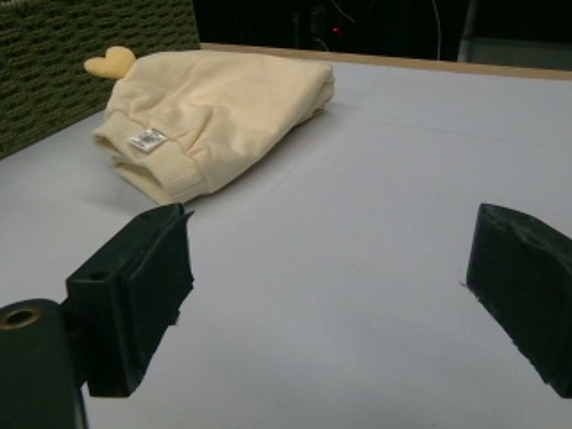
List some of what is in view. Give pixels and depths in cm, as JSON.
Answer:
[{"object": "basket", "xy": [34, 75], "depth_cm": 37.3}, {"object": "folded pale-yellow garment", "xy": [215, 111], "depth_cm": 31.7}]

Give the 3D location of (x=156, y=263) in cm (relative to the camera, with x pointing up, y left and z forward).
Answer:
(-1.0, 2.6, 8.0)

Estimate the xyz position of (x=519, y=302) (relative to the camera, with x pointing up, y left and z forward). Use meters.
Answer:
(-0.019, -0.050, 0.082)

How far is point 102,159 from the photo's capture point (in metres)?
0.35

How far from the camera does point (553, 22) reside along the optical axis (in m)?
1.30

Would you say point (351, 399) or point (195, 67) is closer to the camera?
point (351, 399)

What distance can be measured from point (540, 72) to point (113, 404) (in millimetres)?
550

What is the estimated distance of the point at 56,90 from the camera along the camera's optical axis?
15.47 inches

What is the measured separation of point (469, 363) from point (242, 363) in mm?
100

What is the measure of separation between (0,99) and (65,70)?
68 mm

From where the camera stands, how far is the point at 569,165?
0.28 m

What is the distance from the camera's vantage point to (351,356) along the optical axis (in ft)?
0.57

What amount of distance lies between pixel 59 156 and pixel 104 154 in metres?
0.04

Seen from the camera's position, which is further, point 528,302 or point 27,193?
point 27,193

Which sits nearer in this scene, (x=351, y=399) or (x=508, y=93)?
(x=351, y=399)

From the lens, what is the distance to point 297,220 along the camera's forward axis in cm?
25.5

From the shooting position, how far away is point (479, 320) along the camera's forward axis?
0.18 m

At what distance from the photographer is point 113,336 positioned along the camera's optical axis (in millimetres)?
68
